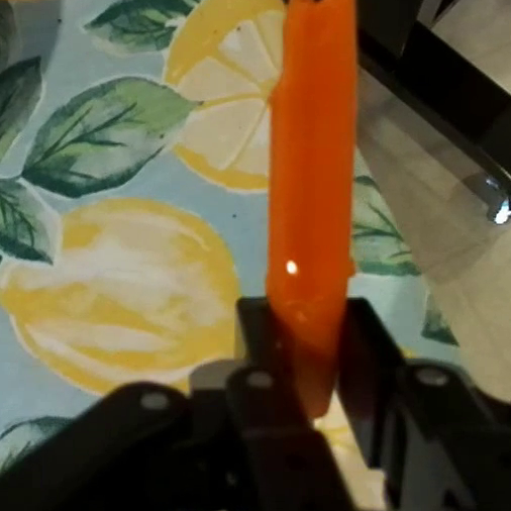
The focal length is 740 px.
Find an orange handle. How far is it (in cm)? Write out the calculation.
Position in the image: (315, 93)
Endpoints: (271, 168), (353, 170)
Size in pixels = sqrt((353 - 271)**2 + (170 - 168)**2) = 82 px
Real size ~ 1.7 cm
Distance from the camera = focal length * real size / size in pixels = 740 * 1.7 / 82 = 15.3 cm
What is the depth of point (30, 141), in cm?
26.2
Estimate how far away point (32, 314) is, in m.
0.253
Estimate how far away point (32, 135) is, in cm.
26.2
